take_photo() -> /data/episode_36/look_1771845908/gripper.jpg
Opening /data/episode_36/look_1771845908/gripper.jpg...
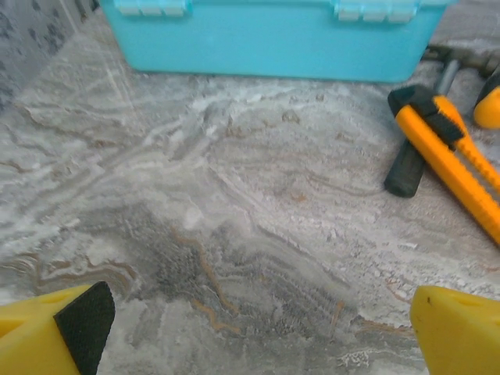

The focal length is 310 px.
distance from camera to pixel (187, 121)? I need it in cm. Approximately 23.6 cm.
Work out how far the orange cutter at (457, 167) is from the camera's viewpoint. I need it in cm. The orange cutter at (457, 167) sits about 17.4 cm away.
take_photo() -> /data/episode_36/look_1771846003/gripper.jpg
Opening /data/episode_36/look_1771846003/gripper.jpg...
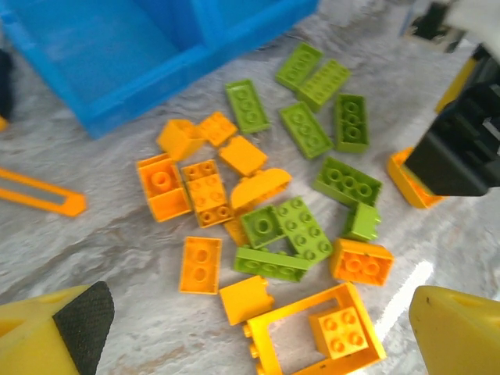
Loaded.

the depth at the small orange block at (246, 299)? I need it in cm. About 26.7 cm.
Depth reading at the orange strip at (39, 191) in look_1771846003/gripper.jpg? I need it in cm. 28.6 cm from the camera.
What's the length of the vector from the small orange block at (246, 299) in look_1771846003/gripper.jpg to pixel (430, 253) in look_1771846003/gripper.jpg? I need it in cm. Roughly 19.4 cm in a straight line.
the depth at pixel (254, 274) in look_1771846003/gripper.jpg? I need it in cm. It's about 28.2 cm away.
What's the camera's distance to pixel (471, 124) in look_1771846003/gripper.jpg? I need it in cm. Roughly 19.5 cm.
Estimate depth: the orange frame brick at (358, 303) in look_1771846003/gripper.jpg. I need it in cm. Depth: 25.7 cm.
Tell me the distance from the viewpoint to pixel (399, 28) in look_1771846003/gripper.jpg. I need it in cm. It's roughly 41.8 cm from the lens.
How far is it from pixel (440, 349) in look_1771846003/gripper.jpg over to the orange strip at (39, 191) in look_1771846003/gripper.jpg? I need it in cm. approx 32.8 cm
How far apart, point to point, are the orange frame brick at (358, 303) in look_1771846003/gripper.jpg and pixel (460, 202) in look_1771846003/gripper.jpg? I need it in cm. ~17.9 cm
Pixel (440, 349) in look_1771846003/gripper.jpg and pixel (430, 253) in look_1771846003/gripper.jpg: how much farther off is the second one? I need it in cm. 23.2 cm farther.
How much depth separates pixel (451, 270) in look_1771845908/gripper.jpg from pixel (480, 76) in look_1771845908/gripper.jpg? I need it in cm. Roughly 9.3 cm.
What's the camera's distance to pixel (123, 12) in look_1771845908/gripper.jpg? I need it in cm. Pixel (123, 12) in look_1771845908/gripper.jpg sits about 22.1 cm away.
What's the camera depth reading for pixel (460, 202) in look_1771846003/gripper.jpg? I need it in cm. Looks like 33.4 cm.
